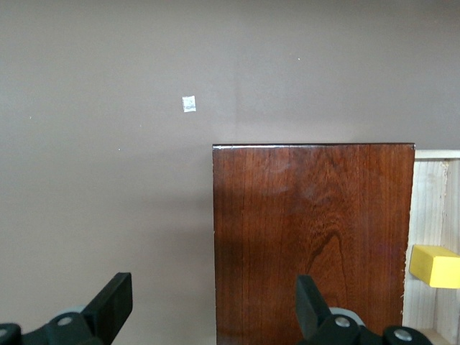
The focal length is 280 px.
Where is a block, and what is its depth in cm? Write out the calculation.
Position in the image: (435, 265)
Opposite edges: (434, 287), (436, 246)
Apparent size = sqrt((436 - 434)^2 + (287 - 246)^2) = 41 px
Actual size: about 6.5 cm
Depth = focal length * actual size / apparent size = 280 * 6.5 / 41 = 44.4 cm
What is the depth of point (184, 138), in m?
0.55
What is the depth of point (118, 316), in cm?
13.4
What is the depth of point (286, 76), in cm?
53.7
